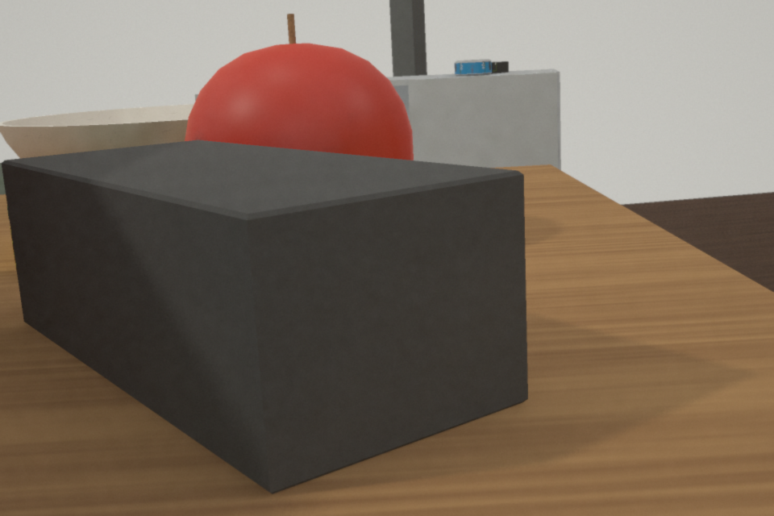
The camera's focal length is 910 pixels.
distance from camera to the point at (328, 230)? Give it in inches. 5.8
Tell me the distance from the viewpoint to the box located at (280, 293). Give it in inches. 5.7
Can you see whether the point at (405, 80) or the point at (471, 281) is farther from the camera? point at (405, 80)
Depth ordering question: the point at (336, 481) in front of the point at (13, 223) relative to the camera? yes
